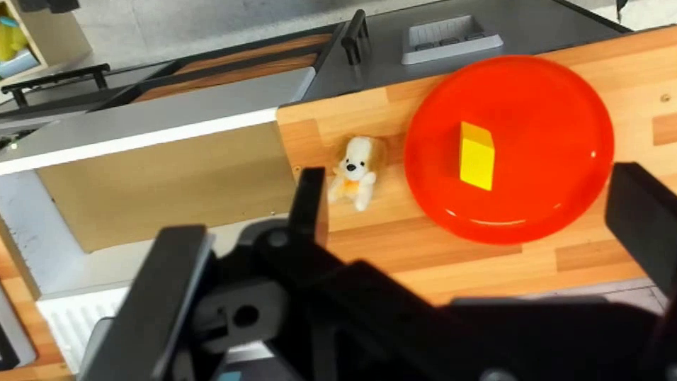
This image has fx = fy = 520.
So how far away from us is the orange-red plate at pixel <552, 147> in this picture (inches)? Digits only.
18.3
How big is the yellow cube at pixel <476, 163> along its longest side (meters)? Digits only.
0.053
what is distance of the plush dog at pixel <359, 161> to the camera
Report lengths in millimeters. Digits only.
458
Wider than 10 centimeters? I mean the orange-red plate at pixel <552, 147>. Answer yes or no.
yes
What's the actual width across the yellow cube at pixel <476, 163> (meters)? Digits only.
0.028
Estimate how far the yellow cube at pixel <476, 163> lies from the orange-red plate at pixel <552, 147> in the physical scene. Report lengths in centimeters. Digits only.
8.2
